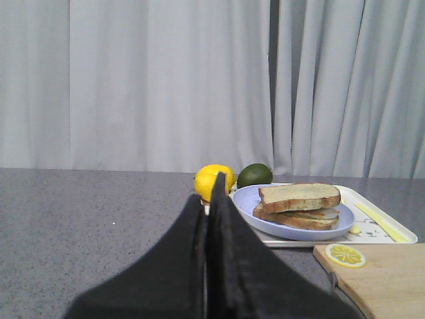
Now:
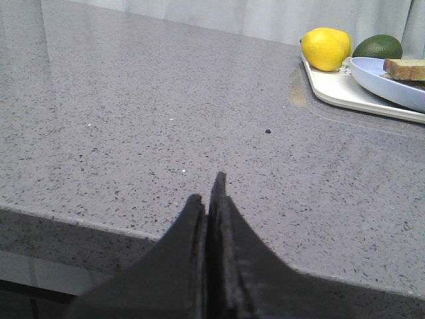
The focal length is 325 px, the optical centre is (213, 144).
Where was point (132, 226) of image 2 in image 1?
out of view
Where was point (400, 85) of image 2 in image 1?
[266, 223]
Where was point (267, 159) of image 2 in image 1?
out of view
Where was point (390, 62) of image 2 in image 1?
[261, 193]
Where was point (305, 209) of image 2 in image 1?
out of view
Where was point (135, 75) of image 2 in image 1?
[48, 260]
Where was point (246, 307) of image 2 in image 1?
on the gripper
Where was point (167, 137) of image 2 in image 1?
out of view
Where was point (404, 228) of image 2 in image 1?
out of view
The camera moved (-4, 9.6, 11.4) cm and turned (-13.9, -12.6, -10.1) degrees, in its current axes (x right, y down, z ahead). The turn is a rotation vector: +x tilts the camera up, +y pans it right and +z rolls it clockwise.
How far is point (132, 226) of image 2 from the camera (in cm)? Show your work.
Same point in image 1: out of view, so can't triangulate
Depth ≈ 19.0 cm
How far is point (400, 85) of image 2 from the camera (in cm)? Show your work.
Same point in image 1: (266, 223)
Lens distortion: small
Without the rotation = (266, 223) rotated by (13.9, 12.6, 10.1) degrees = (332, 160)
Disparity in y = 160 − 85 = 75 px
Pixels from centre = 160 − 144 = 16 px
Depth = (focal length × move down − pixels from centre × move ahead) / disparity = (325 × 9.6 − 16 × 11.4) / 75 = (3120 − 182.4) / 75 = 2937.6 / 75 = 39.2 cm
